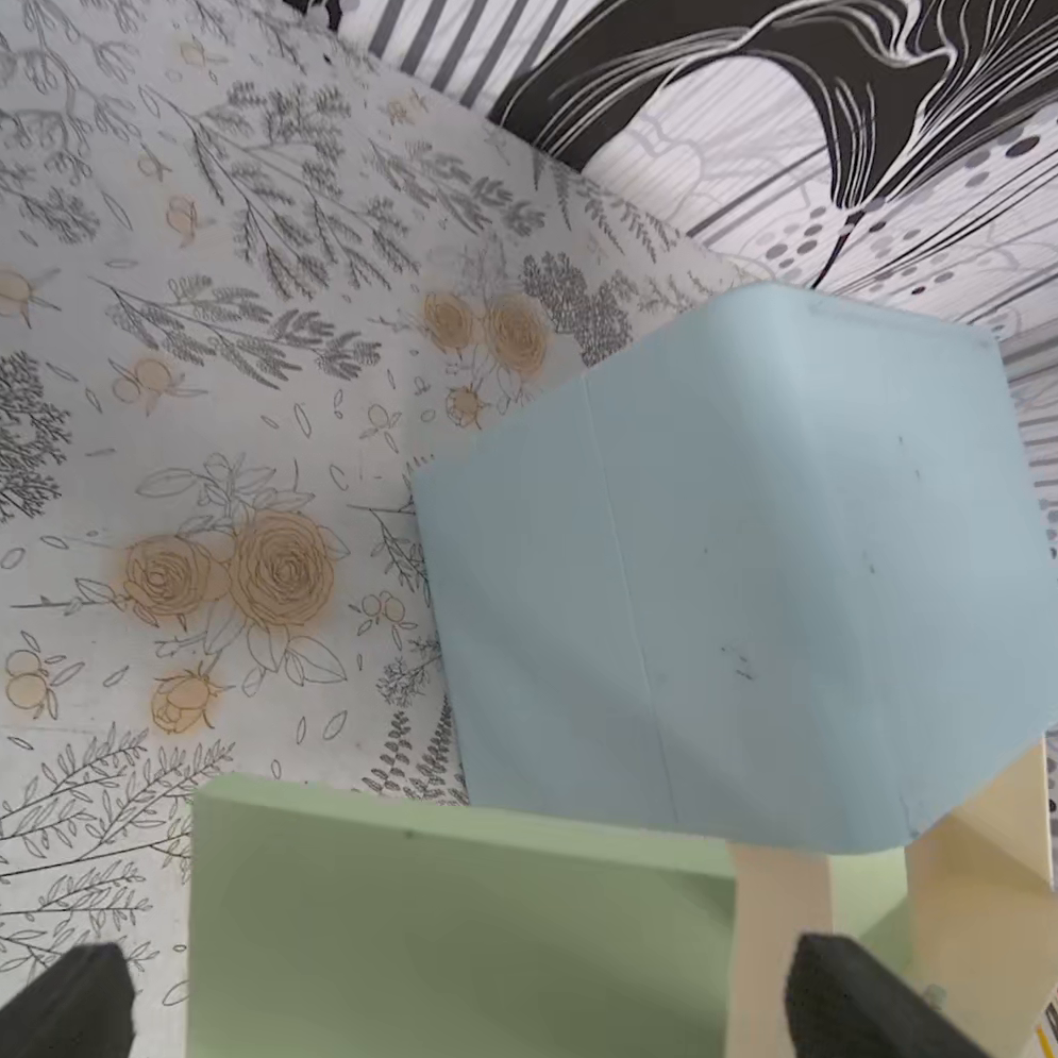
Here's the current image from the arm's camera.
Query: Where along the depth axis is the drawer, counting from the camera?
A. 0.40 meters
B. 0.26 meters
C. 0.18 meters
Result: C
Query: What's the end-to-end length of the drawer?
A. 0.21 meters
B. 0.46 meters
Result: A
